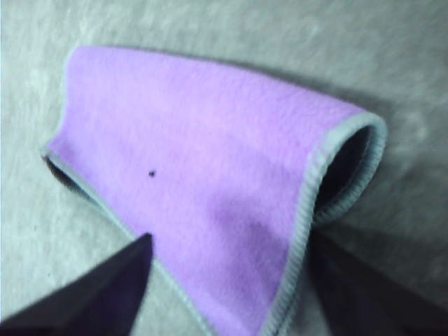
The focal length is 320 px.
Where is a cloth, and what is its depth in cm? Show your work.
Position in the image: (218, 159)
Edge pixels: (169, 274), (237, 68)
Size in the image = √((237 - 169)² + (274 - 68)²) = 217 px
True size ≈ 10.8 cm
Distance from the camera = focal length · true size / size in the image = 320 · 10.8 / 217 = 15.9 cm
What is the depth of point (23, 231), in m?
0.328
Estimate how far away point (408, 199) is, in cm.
10.7
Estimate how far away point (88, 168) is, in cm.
23.5
